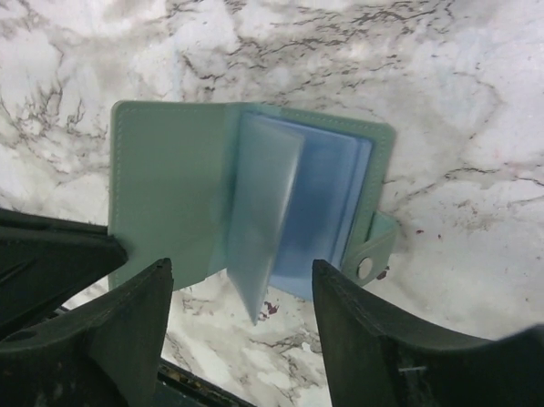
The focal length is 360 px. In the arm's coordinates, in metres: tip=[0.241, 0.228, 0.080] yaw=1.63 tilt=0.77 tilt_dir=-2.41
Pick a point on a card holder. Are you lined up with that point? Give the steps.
Card holder: at (253, 190)
Going straight down, the gripper lands at: (268, 250)
Offset right in the image ≈ -0.014 m
Offset up in the image ≈ 0.025 m
Image right, in the arm's axes = (cos(yaw), sin(yaw)) = (cos(1.63), sin(1.63)) = (-0.059, 0.998)
Image up, in the arm's axes = (-sin(yaw), cos(yaw)) = (-0.998, -0.059)
Move = offset right × image right + offset up × image up = -0.014 × (-0.059, 0.998) + 0.025 × (-0.998, -0.059) = (-0.024, -0.015) m
Target = tip + move = (0.241, 0.228) + (-0.024, -0.015) = (0.217, 0.213) m
Distance to move = √((-0.024)² + (-0.015)²) = 0.028 m
Lined up (within 0.02 m)? 0.028 ≥ 0.02, so no
